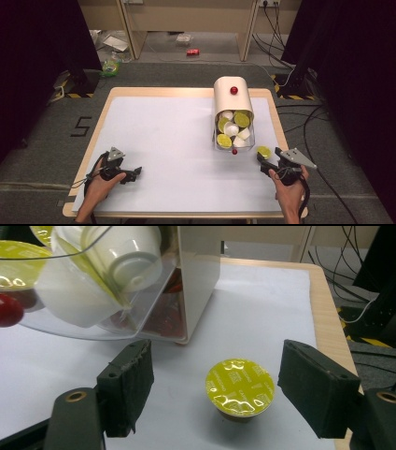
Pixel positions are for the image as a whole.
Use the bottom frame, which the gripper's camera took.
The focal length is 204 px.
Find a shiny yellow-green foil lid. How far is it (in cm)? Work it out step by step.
Position in the image: (239, 387)
Edge pixels: (206, 387), (274, 387)
Span in pixels = 274 − 206 = 68 px
Real span ≈ 5.2 cm
Distance = focal length × real span / span in pixels = 204 × 5.2 / 68 = 15.6 cm
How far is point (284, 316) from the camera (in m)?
0.277
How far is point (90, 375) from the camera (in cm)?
21.8
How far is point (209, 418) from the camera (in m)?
0.177
